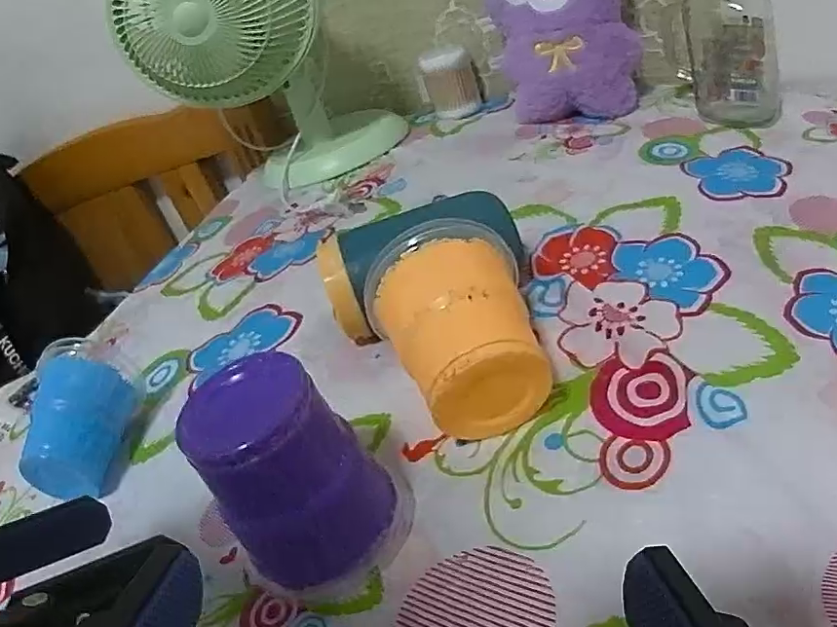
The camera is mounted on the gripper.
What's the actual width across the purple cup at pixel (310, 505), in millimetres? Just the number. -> 56
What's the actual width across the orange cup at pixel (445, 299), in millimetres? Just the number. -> 59
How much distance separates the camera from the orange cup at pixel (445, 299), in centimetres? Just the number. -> 24.9
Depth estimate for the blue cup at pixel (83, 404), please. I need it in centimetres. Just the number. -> 31.7
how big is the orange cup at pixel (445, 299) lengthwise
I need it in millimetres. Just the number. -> 100
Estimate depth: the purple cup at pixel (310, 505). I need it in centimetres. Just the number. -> 20.6
